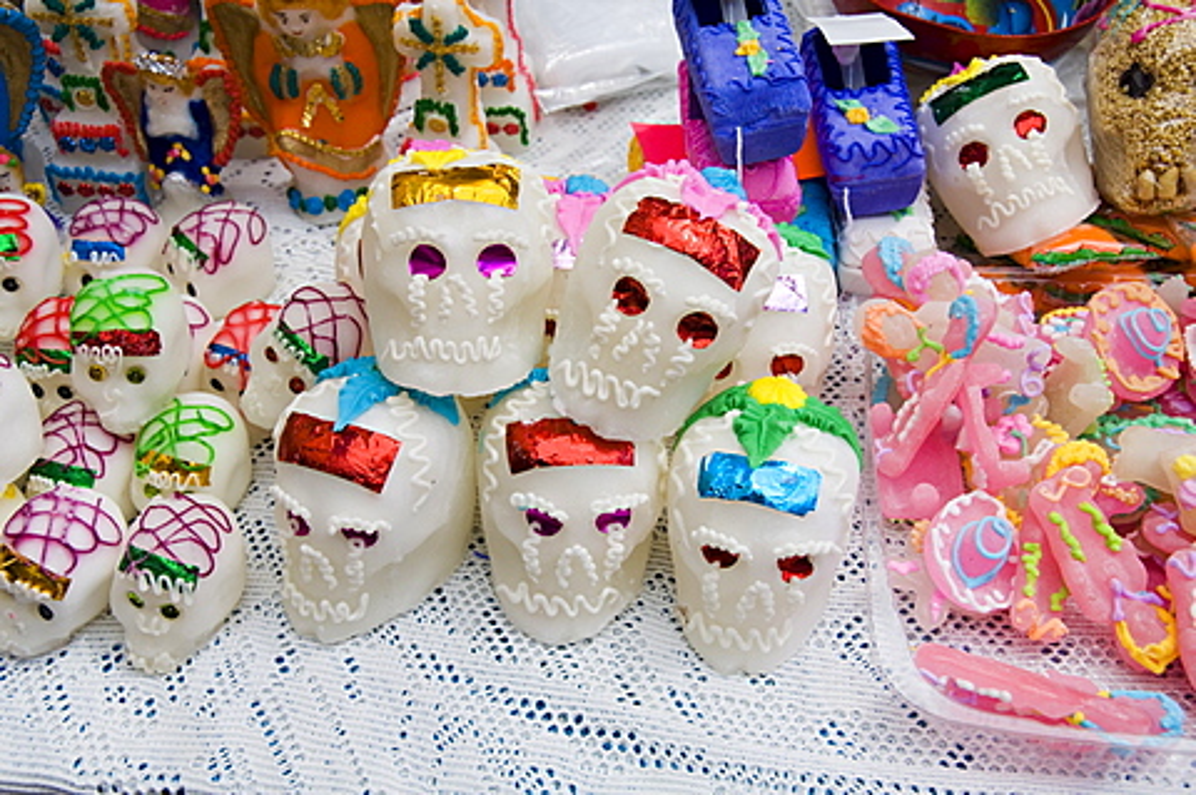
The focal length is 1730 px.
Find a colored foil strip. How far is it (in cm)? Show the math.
Location: (693, 238)
Edge pixels: (636, 210), (751, 267)
Size in pixels = sqrt((751 - 636)^2 + (267 - 210)^2) = 128 px
Physical size ≈ 4.3 cm
Depth = focal length * physical size / size in pixels = 1730 * 4.3 / 128 = 58.1 cm
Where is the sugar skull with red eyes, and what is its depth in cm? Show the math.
Location: (758, 522)
Edge pixels: (738, 671), (778, 377)
Size in pixels = sqrt((778 - 738)^2 + (671 - 377)^2) = 297 px
Physical size ≈ 10.1 cm
Depth = focal length * physical size / size in pixels = 1730 * 10.1 / 297 = 58.8 cm
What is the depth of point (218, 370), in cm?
68.4
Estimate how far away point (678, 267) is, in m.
0.573
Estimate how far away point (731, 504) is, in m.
0.578
